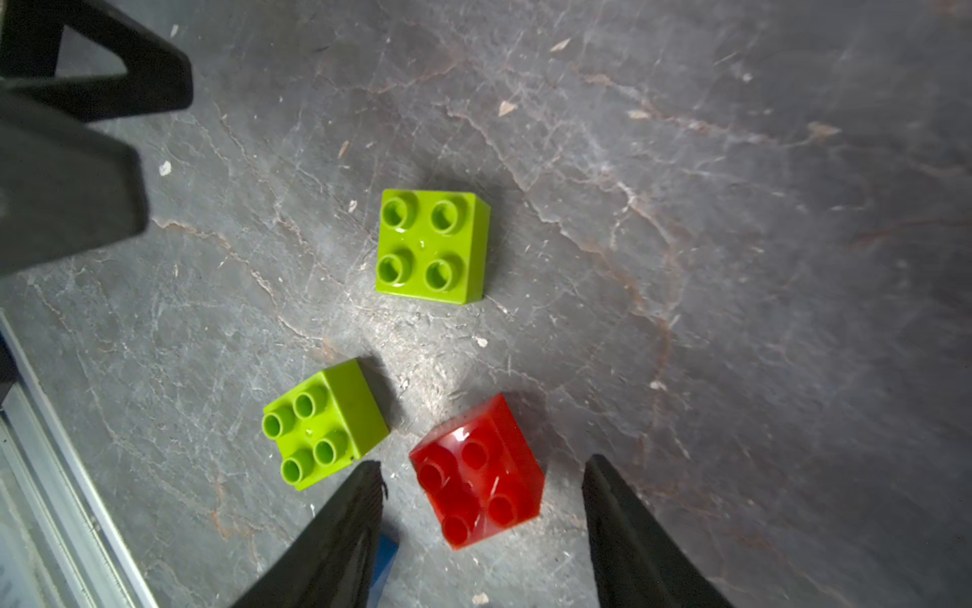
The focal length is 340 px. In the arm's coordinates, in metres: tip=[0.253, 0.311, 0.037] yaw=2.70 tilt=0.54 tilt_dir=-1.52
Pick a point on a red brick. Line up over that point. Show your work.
Red brick: pixel (476, 476)
Where the gripper would land: (485, 481)
Offset right in the image: about -0.004 m
Offset up in the image: about 0.001 m
Image right, in the arm's axes = (cos(yaw), sin(yaw)) = (cos(2.70), sin(2.70)) = (-0.904, 0.427)
Image up, in the arm's axes = (-sin(yaw), cos(yaw)) = (-0.427, -0.904)
Move = offset right * image right + offset up * image up = -0.004 * (-0.904, 0.427) + 0.001 * (-0.427, -0.904) = (0.003, -0.003) m
Goal = tip + move = (0.253, 0.311) + (0.003, -0.003) = (0.256, 0.308) m
Length of the move = sqrt(0.003^2 + (-0.003)^2) = 0.004 m
Already lined up (within 0.02 m)? 0.004 < 0.02, so yes
